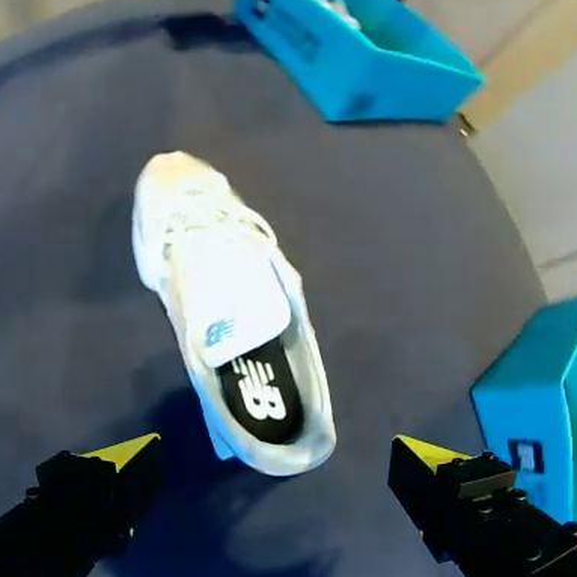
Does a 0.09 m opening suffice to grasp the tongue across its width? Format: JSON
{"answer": true}
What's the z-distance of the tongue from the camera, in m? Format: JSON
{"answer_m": 0.186}
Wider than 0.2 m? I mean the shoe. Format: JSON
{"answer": false}
